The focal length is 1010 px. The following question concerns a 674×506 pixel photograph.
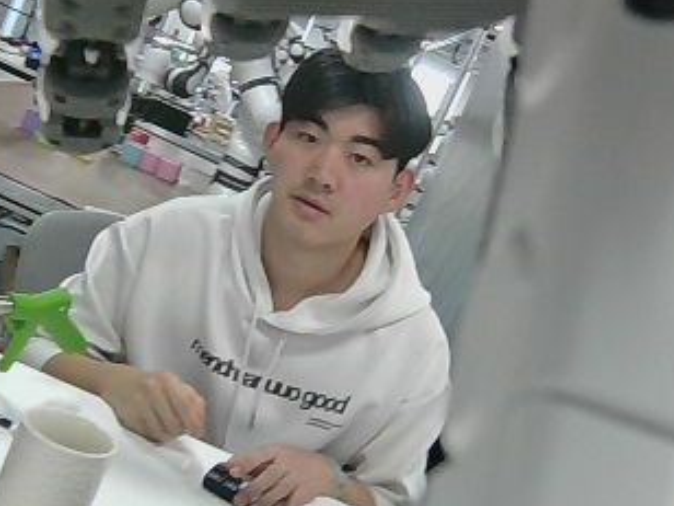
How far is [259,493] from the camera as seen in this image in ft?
3.368

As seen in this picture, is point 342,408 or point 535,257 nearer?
point 535,257

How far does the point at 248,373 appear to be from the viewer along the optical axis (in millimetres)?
1287

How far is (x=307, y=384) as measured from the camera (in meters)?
1.297

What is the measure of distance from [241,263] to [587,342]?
1.216 metres

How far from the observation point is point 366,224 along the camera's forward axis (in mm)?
1236

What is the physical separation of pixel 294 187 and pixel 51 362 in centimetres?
34.5

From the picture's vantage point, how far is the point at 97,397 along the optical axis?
1.108m

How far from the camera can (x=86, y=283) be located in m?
1.263

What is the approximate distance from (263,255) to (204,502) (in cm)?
37.5

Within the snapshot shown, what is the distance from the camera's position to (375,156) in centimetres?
116.1

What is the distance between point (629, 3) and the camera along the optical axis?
2.83 inches

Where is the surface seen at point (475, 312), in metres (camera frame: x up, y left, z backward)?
(-0.005, -0.011, -0.078)

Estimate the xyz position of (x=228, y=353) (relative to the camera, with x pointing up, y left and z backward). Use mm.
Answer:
(-128, 138, -1281)

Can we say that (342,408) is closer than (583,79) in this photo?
No

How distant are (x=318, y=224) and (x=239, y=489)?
0.338m

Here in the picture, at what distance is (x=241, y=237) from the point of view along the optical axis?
4.203ft

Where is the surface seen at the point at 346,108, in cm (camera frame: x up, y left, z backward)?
(16.1, -1.0, -112.9)

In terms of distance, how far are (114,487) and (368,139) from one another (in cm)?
47.0
